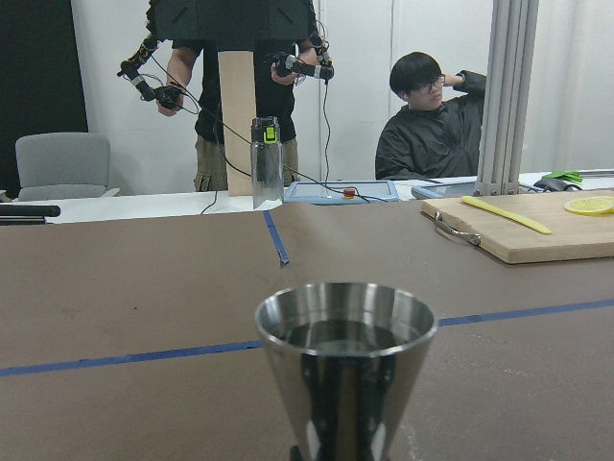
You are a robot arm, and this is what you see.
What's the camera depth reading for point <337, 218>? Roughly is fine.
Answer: It's roughly 66 centimetres from the lens.
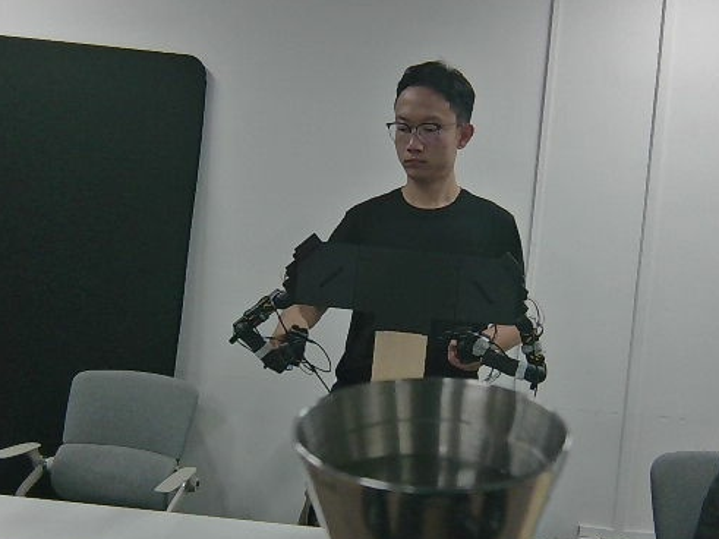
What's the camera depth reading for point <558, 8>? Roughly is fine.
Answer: It's roughly 259 centimetres from the lens.
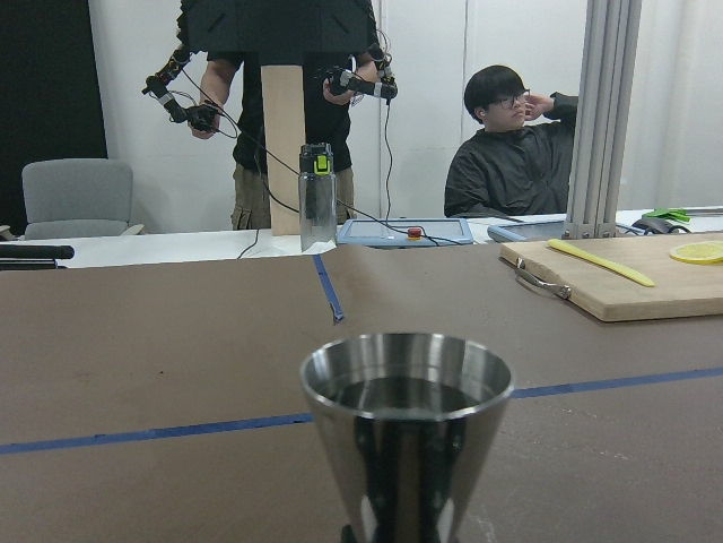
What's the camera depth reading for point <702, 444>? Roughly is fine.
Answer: It's roughly 30 centimetres from the lens.
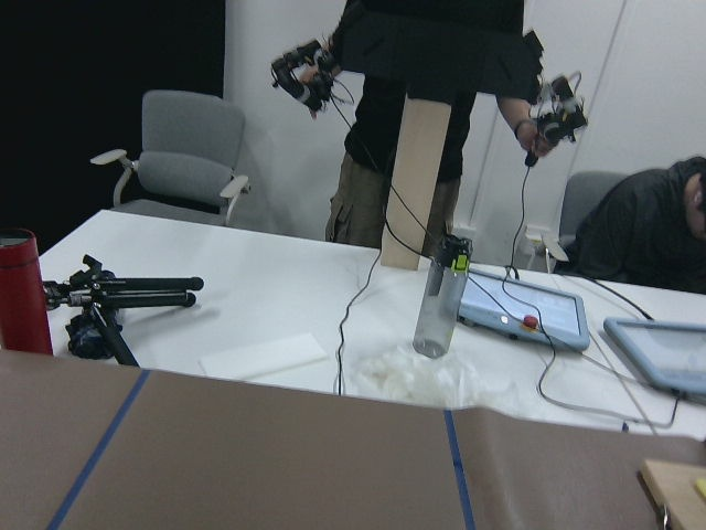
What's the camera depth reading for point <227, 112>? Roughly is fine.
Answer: It's roughly 207 centimetres from the lens.
